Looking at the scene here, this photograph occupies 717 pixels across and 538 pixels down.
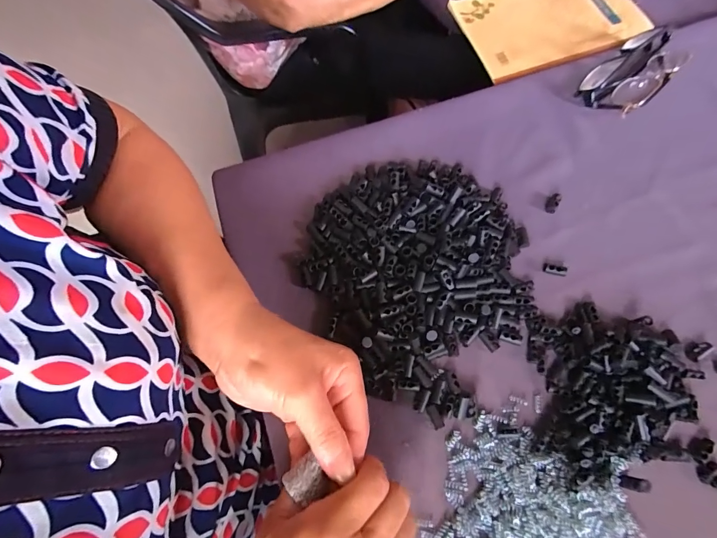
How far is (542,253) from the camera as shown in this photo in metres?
0.34

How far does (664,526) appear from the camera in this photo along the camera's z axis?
0.26 meters

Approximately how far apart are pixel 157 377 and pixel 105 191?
0.14 meters

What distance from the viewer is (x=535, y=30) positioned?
45.7 centimetres

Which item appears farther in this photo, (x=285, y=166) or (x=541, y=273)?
(x=285, y=166)

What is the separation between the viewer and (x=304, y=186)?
1.212 feet

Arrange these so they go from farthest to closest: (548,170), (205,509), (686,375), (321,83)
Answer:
(321,83) > (548,170) > (686,375) > (205,509)

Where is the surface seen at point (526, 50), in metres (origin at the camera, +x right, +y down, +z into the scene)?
(0.204, -0.265, 0.448)

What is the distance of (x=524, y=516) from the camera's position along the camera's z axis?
0.26m

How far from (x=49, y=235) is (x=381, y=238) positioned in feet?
0.75

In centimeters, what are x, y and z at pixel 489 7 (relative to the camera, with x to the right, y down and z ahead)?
(17.0, -34.1, 48.0)

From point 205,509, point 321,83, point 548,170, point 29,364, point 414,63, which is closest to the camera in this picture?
point 29,364

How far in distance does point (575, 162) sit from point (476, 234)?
141mm

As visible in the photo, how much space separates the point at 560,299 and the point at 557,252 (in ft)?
0.14

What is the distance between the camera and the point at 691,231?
13.29 inches

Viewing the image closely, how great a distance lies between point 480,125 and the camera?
387 mm

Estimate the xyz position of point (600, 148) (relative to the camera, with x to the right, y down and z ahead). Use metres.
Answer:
(0.245, -0.121, 0.372)

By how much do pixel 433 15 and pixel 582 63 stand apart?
30.2cm

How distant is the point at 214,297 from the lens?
236 mm

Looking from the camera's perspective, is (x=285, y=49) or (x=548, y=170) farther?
(x=285, y=49)

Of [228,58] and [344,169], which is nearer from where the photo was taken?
[344,169]

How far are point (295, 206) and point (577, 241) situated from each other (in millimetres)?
264

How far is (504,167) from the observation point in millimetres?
369
